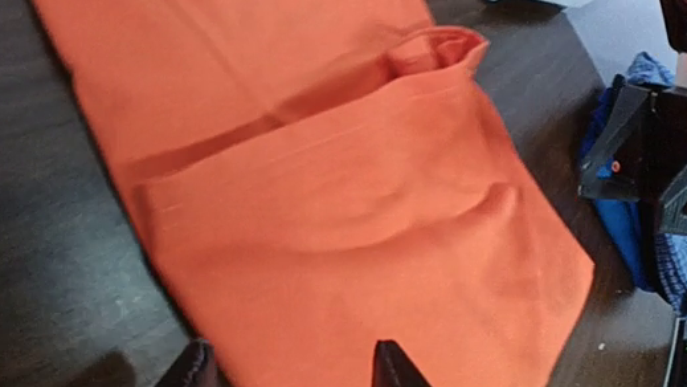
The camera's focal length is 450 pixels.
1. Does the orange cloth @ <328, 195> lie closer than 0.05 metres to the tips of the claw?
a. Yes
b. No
b.
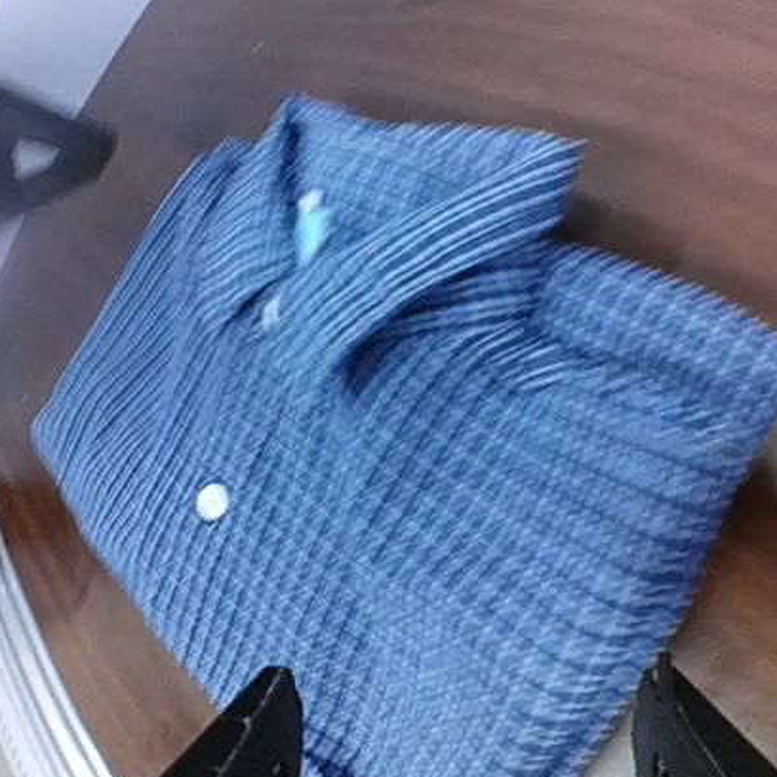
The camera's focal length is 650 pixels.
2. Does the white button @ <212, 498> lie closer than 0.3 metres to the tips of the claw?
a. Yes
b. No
a.
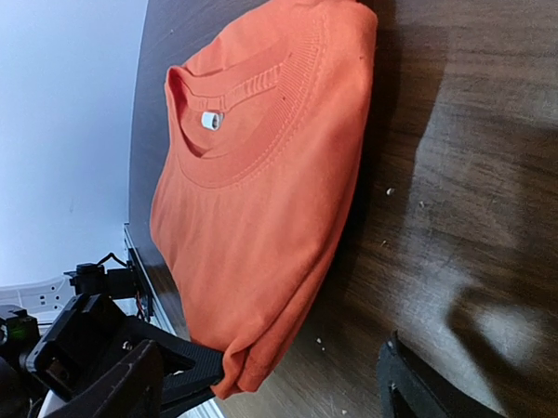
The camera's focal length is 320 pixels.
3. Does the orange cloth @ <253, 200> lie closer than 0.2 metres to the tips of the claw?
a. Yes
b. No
a.
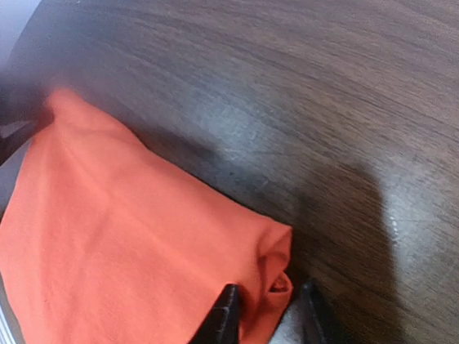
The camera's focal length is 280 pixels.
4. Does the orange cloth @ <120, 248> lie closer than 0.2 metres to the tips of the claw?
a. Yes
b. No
a.
